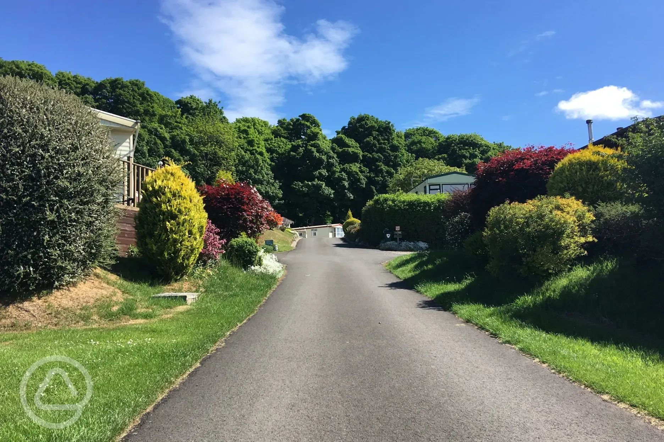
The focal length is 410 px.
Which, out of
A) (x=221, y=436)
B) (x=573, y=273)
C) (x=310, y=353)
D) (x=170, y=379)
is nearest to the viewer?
(x=221, y=436)

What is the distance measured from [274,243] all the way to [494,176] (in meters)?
19.5

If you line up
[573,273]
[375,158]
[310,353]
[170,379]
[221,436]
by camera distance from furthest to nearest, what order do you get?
[375,158] > [573,273] > [310,353] > [170,379] > [221,436]

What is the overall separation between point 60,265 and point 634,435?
845 centimetres

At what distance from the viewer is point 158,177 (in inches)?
400

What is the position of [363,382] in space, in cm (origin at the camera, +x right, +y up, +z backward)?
(36, -185, -468)

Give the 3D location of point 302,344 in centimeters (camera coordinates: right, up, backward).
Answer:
(-46, -192, -636)

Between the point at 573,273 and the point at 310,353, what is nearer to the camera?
the point at 310,353

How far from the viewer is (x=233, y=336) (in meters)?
6.81

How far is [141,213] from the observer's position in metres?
10.0

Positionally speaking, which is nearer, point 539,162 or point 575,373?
point 575,373

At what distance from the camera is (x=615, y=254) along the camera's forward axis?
8984mm

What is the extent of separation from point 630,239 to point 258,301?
8.43 m

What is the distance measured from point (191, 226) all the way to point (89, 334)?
417 centimetres

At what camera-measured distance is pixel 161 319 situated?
7715mm

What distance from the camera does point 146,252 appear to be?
1005cm

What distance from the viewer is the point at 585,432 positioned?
11.5 ft

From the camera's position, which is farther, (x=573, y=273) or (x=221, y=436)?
(x=573, y=273)

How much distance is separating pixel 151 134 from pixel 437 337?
40.8 metres

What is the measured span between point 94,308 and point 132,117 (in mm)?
43872

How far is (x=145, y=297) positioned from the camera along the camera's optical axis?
8.90m

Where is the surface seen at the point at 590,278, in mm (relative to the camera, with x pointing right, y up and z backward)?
(5250, -1171, -8305)

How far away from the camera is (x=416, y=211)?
3019 centimetres
